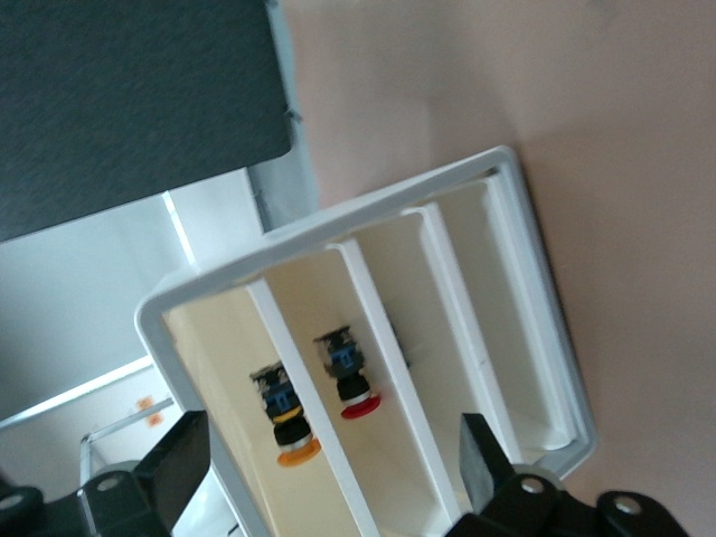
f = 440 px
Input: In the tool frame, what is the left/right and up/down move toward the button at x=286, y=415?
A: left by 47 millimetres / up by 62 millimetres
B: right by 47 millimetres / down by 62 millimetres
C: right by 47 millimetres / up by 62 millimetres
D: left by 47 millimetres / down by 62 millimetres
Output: D: left by 47 millimetres / down by 62 millimetres
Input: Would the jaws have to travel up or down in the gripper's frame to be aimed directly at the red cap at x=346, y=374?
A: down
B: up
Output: A: down
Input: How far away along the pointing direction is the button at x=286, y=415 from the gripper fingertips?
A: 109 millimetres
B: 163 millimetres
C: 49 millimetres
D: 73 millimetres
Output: B: 163 millimetres
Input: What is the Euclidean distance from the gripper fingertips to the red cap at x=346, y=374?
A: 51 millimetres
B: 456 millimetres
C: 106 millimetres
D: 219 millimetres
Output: D: 219 millimetres
